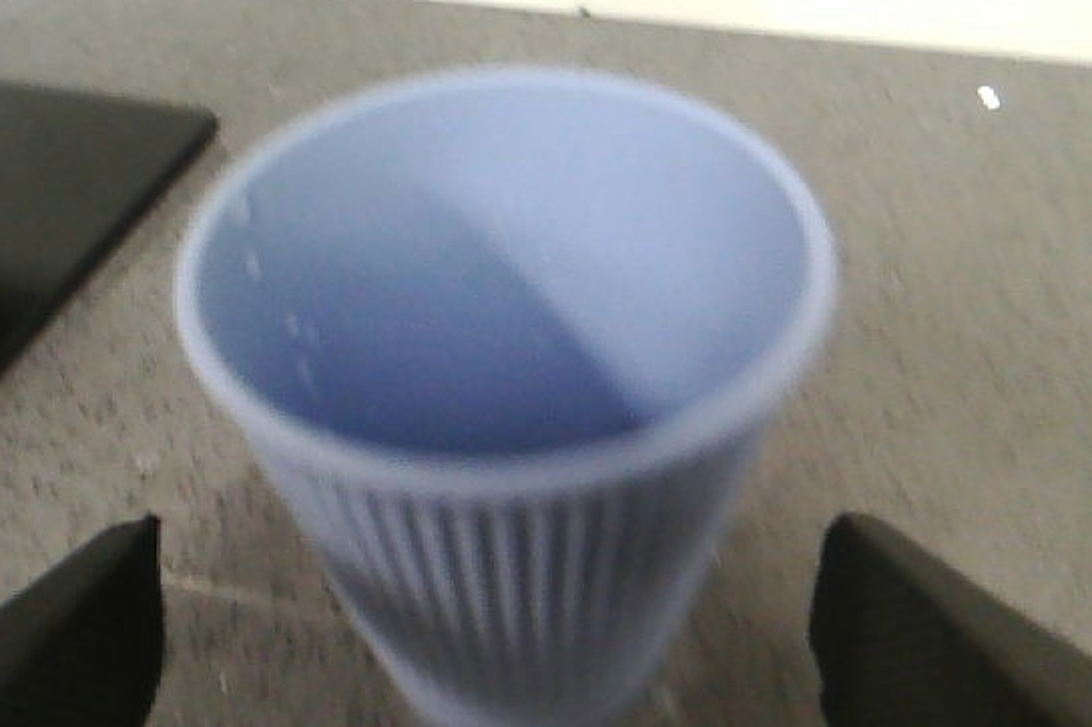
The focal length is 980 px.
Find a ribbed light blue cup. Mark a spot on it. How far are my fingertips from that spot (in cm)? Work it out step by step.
Where the fingertips would meet: pixel (507, 589), depth ≈ 11.7 cm
Ribbed light blue cup: pixel (504, 312), depth ≈ 17.3 cm
Forward = object depth − fingertip depth = 17.3 − 11.7 = 5.6 cm
Right of the fingertips ≈ 0.0 cm
Down from the fingertips ≈ -3.4 cm
Distance = √(forward² + right² + down²) = √(5.6² + 0.0² + (-3.4)²) = 6.6 cm
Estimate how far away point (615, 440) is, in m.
0.178
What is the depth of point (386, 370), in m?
0.171
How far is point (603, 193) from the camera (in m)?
0.154
